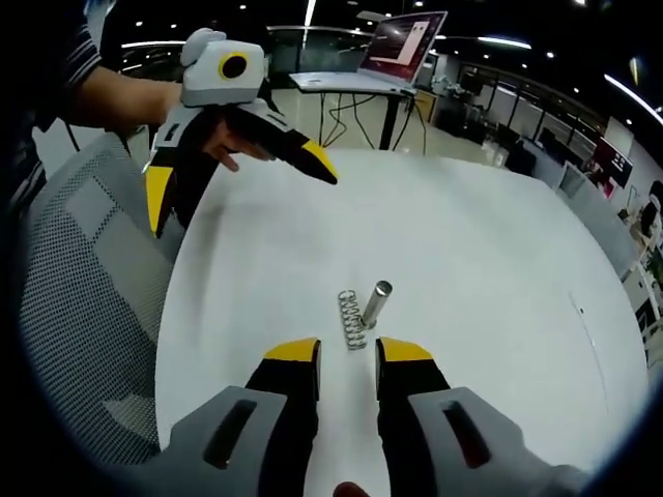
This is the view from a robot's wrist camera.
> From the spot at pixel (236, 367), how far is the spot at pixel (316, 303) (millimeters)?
90
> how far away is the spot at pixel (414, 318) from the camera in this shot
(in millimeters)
187
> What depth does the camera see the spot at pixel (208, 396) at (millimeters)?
116
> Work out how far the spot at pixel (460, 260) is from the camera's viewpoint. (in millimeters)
246
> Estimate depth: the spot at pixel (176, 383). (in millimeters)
114
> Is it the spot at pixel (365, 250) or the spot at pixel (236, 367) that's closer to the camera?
spot at pixel (236, 367)
